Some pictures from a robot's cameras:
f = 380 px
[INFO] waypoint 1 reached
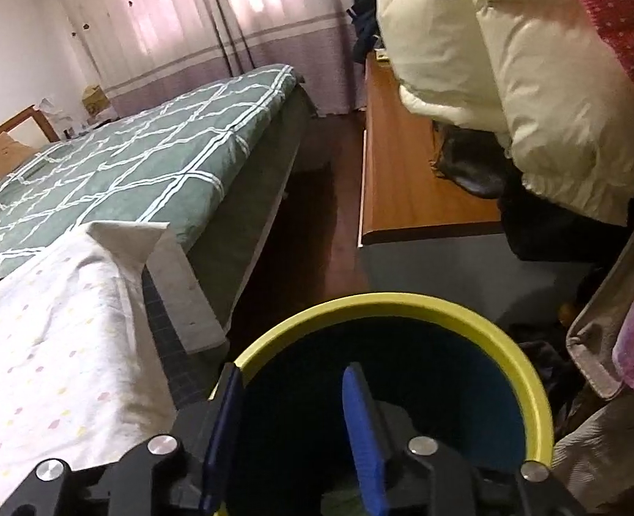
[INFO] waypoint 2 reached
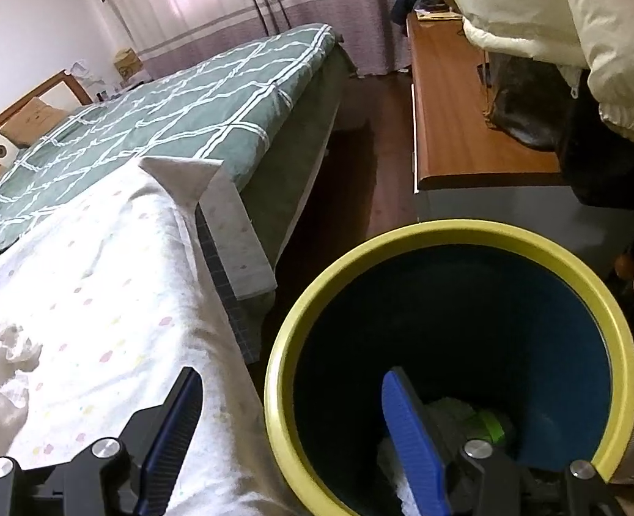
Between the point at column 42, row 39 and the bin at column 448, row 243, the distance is 342.8 centimeters.
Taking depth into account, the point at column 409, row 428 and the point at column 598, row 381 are 18.8 centimeters apart.
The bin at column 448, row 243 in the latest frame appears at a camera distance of 27.7 centimeters.
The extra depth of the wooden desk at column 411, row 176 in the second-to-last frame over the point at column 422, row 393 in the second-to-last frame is 37.0 centimeters.
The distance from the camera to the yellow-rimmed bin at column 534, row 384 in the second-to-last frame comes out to 20.1 centimeters.
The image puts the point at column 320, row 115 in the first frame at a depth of 272.9 centimeters.
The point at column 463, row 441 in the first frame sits 29.6 centimeters from the camera.
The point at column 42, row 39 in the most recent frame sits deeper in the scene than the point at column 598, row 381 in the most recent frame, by 187.8 centimeters.
